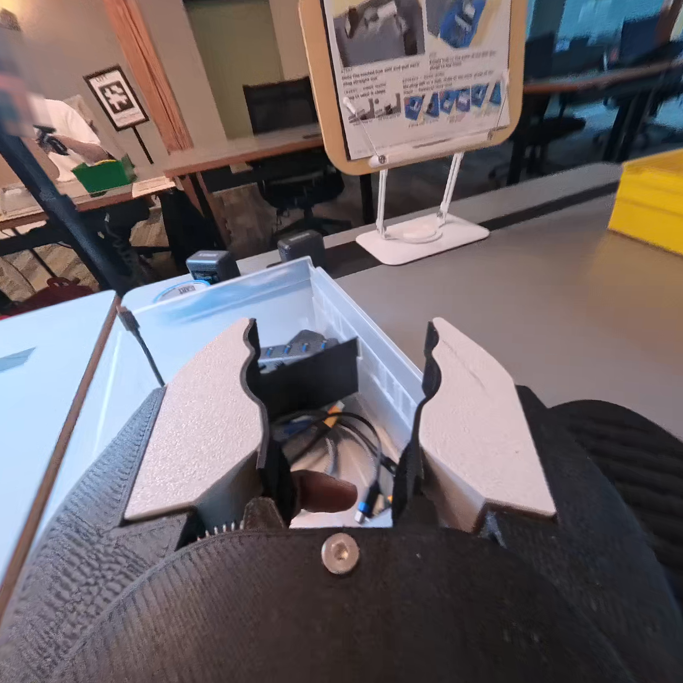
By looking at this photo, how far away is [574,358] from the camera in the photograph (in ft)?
1.08

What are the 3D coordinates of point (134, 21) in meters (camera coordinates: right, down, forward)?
(-1.199, -1.844, 1.790)

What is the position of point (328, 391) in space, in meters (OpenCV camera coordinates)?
(-0.013, 0.051, 0.310)

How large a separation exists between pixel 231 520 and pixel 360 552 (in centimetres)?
3.3

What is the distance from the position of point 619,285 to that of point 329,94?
0.48 m

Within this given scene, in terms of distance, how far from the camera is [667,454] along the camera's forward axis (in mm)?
224

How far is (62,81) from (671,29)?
23.528 ft

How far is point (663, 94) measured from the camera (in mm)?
2513

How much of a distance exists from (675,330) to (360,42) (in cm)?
52.6

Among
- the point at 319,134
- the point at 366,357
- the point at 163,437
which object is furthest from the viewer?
the point at 319,134

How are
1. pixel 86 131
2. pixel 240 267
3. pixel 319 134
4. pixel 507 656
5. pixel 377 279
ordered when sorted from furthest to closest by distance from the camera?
1. pixel 86 131
2. pixel 319 134
3. pixel 240 267
4. pixel 377 279
5. pixel 507 656

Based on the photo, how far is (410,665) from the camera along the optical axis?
0.04m

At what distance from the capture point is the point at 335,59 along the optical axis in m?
0.42

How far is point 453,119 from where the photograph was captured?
0.48 m

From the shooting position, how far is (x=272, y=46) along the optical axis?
4.99m

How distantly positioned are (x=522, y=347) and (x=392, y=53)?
436 mm

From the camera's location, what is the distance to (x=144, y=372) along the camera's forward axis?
0.41 meters

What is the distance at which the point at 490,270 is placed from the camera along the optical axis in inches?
19.17

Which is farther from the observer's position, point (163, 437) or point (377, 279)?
point (377, 279)

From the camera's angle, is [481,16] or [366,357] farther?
[481,16]

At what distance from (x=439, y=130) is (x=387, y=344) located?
0.43 meters

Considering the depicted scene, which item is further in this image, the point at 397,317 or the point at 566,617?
the point at 397,317

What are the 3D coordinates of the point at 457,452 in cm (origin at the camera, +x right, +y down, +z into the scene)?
(2.6, 2.5, 6.9)
